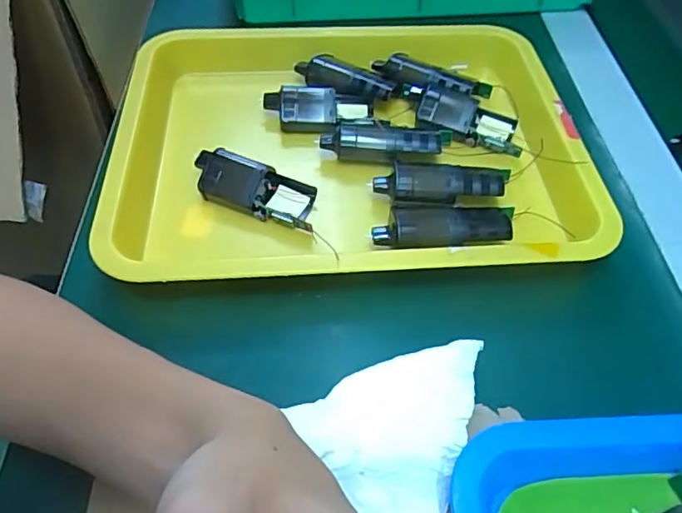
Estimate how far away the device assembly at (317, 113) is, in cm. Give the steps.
Edge pixels: (263, 108), (371, 112)
Physical size ≈ 8.5 cm
Size in pixels = √((371 - 263)² + (112 - 108)²) = 108 px
Focal length ≈ 550 px
Depth = focal length × physical size / size in pixels = 550 × 8.5 / 108 = 43.3 cm
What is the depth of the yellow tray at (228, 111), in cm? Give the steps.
Edge pixels: (90, 231), (615, 204)
Physical size ≈ 39.0 cm
Size in pixels = √((615 - 90)² + (231 - 204)²) = 526 px
Depth = focal length × physical size / size in pixels = 550 × 39.0 / 526 = 40.8 cm
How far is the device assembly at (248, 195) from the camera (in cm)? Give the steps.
Edge pixels: (194, 163), (312, 207)
Physical size ≈ 8.8 cm
Size in pixels = √((312 - 194)² + (207 - 163)²) = 126 px
Depth = focal length × physical size / size in pixels = 550 × 8.8 / 126 = 38.4 cm
